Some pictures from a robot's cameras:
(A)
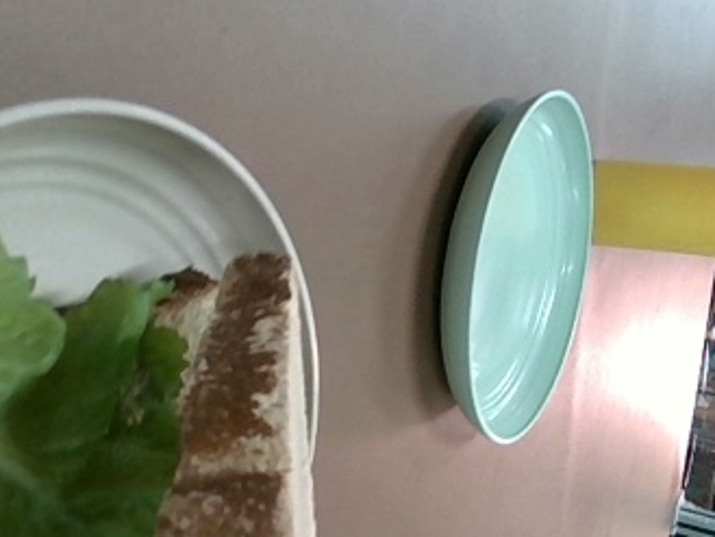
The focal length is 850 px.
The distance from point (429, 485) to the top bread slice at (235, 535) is 36.0 cm.
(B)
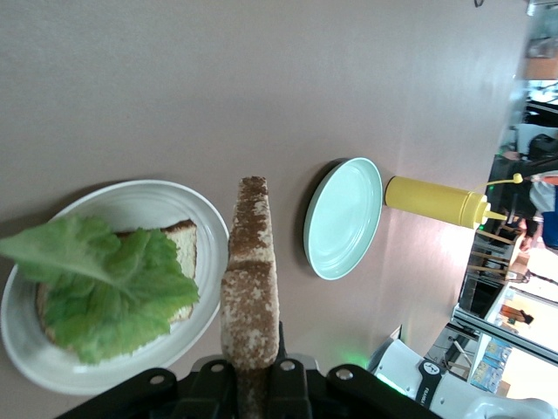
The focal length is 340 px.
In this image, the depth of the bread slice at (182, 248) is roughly 33.5 cm.
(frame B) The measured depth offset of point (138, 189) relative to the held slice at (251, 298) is 17.5 cm.
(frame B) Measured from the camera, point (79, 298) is 25.0 cm away.
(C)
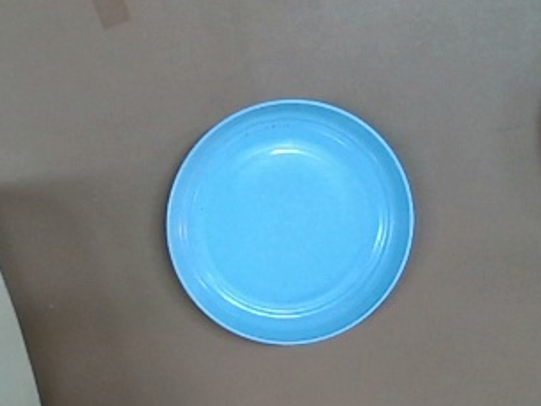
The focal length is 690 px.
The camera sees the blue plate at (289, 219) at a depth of 57.3 cm.
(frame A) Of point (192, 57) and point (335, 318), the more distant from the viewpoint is point (335, 318).
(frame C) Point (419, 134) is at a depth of 59.0 cm.
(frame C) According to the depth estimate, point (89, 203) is 56.1 cm from the camera.
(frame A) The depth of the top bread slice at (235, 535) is 11.5 cm.
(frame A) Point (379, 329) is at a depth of 38.2 cm.
